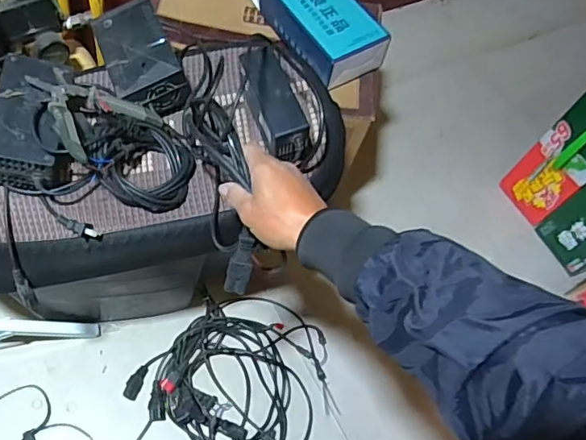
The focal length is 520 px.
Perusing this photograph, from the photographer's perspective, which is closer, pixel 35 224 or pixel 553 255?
pixel 35 224

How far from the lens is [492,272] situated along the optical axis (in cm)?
39.9

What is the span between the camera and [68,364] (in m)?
0.87

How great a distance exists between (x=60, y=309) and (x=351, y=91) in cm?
62.9

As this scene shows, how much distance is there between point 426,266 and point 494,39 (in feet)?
4.38

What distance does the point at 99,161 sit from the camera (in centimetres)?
59.9

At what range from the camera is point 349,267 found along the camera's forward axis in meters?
0.45

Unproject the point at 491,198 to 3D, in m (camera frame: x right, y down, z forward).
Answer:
(0.424, -0.043, 1.227)

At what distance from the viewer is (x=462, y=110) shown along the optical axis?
1357 mm

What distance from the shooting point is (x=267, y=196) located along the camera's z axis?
502 millimetres

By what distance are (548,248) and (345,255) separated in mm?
884

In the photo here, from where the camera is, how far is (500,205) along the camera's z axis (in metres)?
1.23

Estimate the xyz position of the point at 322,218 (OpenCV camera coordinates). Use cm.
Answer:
(2.5, 0.0, 47.8)

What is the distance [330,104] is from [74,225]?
38.1cm

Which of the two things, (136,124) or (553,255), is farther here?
(553,255)

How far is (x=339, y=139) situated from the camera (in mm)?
745

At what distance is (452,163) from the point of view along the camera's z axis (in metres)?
1.25

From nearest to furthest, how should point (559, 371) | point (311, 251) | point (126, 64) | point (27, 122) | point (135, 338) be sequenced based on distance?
1. point (559, 371)
2. point (311, 251)
3. point (27, 122)
4. point (126, 64)
5. point (135, 338)

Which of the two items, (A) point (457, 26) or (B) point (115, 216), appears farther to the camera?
(A) point (457, 26)

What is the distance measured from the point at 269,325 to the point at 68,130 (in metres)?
0.55

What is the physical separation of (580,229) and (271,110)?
76.1 cm

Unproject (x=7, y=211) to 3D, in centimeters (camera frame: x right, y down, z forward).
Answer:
(-36.0, -1.2, 60.8)

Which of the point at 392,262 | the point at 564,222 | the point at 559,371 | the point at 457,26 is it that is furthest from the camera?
the point at 457,26
